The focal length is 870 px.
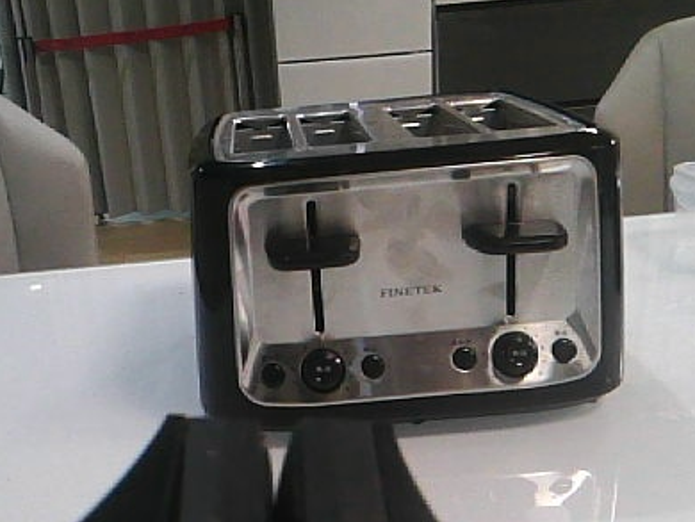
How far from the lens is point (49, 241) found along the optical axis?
1.591 metres

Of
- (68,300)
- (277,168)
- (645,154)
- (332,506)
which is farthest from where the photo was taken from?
(645,154)

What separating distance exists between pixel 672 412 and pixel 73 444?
36.9 cm

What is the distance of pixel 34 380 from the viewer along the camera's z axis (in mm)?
636

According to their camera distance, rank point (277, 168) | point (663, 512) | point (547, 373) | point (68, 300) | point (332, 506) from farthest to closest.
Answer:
1. point (68, 300)
2. point (547, 373)
3. point (277, 168)
4. point (663, 512)
5. point (332, 506)

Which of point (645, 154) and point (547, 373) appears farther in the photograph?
point (645, 154)

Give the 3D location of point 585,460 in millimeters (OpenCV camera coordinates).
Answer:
(131, 111, 496)

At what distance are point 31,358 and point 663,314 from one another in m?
0.495

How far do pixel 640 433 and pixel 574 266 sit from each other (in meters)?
0.105

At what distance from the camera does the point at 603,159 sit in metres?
0.507

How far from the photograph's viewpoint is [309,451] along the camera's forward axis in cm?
11.0

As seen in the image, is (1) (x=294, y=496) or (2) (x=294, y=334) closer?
(1) (x=294, y=496)

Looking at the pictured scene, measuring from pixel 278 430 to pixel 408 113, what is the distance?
0.885ft

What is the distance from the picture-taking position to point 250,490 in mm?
100

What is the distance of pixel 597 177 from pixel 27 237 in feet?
4.267

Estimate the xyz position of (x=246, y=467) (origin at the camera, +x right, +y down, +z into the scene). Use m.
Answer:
(-0.012, 0.025, 0.106)

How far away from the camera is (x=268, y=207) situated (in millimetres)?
491

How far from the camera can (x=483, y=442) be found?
0.519m

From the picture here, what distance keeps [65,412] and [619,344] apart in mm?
361

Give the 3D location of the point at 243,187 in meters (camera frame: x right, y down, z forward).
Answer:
(-0.058, -0.041, 0.487)

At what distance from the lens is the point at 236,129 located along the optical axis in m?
0.637

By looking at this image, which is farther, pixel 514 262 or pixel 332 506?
pixel 514 262

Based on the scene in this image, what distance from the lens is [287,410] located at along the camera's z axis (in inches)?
20.35
